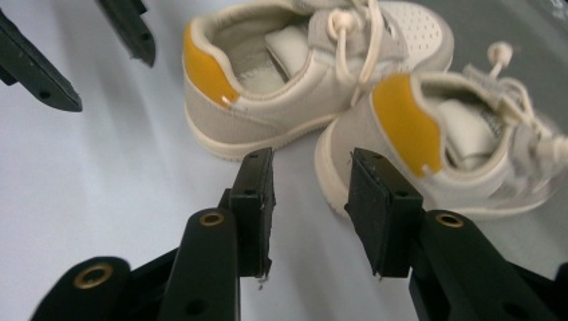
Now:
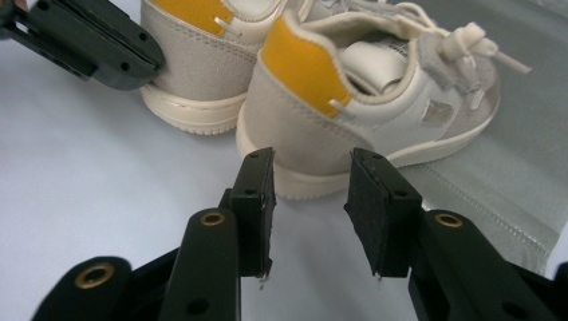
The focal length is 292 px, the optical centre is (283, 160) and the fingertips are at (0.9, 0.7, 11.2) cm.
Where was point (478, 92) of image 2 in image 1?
[545, 180]
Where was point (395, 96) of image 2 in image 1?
[477, 175]
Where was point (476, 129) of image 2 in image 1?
[526, 207]
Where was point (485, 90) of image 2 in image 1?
[551, 177]
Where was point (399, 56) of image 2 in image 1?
[488, 130]
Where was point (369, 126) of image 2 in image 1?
[444, 192]
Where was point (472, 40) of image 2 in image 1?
[564, 153]
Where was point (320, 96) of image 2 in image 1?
[417, 160]
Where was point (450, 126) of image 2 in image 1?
[506, 201]
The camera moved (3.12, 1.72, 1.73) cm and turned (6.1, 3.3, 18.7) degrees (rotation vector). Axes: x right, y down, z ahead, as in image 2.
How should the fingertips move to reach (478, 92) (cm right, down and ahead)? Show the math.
Same point in image 1: (545, 180)
Lens distortion: small
Corrected for the turn = (545, 180) rotated by (-6.1, -3.3, -18.7) degrees = (514, 131)
Disparity in y = 131 - 92 = 39 px
Pixels from centre = 131 - 160 = -29 px
Depth = (focal length * move down - pixels from centre * move ahead) / disparity = (292 * 1.72 - (-29) * 1.73) / 39 = (502.24 - (-50.17)) / 39 = 552.41 / 39 = 14.2 cm
Right of the camera = (x - centre x) * depth / focal length = (478 - 283) * 14.2 / 292 = 9.5 cm
Down from the camera = (y - centre y) * depth / focal length = (92 - 160) * 14.2 / 292 = -3.3 cm
From the fingertips = (right, down, depth) - fingertips = (9.5, -3.3, 14.2) - (0.9, 0.7, 11.2) = (8.6, -4.0, 3.0) cm
Is that point where the fingertips would close? no
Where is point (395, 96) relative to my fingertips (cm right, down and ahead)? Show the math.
Same point in image 1: (477, 175)
Lens distortion: small
Corrected for the turn = (477, 175) rotated by (-6.1, -3.3, -18.7) degrees = (454, 146)
Disparity in x = 454 - 395 = 59 px
Pixels from centre = 454 - 283 = 171 px
Depth = (focal length * move right - pixels from centre * move ahead) / disparity = (292 * 3.12 - 171 * 1.73) / 59 = (911.04 - 295.83) / 59 = 615.21 / 59 = 10.4 cm
Right of the camera = (x - centre x) * depth / focal length = (395 - 283) * 10.4 / 292 = 4.0 cm
Down from the camera = (y - centre y) * depth / focal length = (96 - 160) * 10.4 / 292 = -2.3 cm
From the fingertips = (right, down, depth) - fingertips = (4.0, -2.3, 10.4) - (0.9, 0.7, 11.2) = (3.1, -3.0, -0.8) cm
Is that point where the fingertips would close? no
